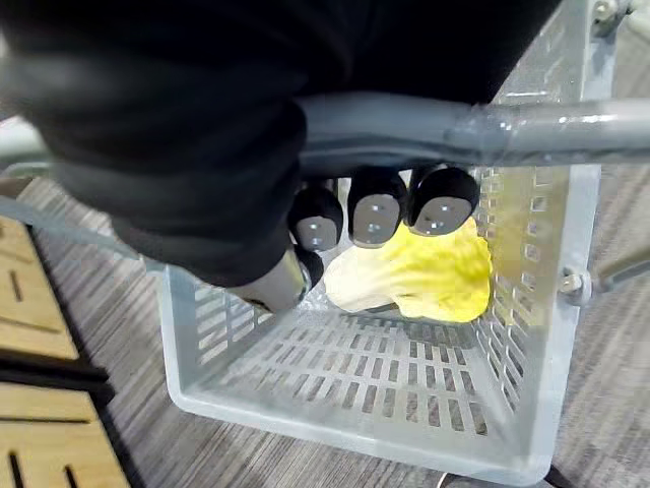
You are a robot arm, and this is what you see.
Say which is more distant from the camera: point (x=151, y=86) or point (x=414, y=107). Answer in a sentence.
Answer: The farther one is point (x=414, y=107).
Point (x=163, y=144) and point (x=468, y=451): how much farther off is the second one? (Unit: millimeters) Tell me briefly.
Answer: Something like 163 millimetres.
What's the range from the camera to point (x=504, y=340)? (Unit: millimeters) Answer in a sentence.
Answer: It's about 240 millimetres away.
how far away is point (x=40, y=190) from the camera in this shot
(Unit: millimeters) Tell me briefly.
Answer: 1422 millimetres from the camera.
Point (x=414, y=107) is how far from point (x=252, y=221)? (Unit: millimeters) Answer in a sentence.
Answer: It comes to 42 millimetres.
